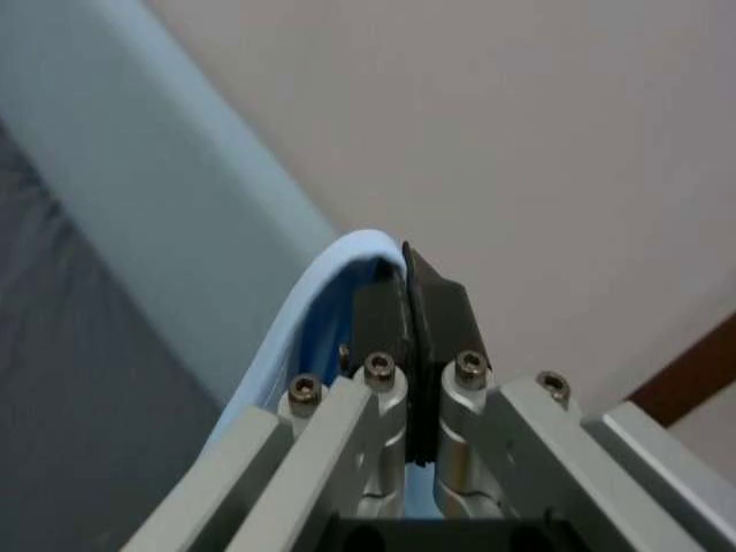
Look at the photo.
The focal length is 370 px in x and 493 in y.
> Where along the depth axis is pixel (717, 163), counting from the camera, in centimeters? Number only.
52.0
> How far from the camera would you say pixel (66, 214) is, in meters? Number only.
0.858
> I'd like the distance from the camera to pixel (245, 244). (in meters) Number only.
0.722
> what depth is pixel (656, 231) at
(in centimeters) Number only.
56.6
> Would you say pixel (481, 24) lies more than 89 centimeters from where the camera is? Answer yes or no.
No
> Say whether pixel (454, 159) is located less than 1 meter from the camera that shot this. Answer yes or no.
Yes
